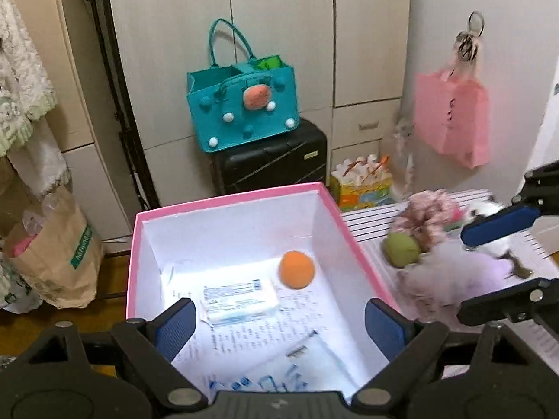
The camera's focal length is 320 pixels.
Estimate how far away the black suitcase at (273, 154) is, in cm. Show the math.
Real size ≈ 35.0 cm
Opposite edges: (210, 163), (327, 148)
Apparent size = √((327 - 210)² + (163 - 148)²) = 118 px
Distance from the camera = focal length · real size / apparent size = 320 · 35.0 / 118 = 94.9 cm
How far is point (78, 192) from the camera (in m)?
1.043
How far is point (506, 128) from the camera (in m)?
0.745
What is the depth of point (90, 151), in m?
0.969
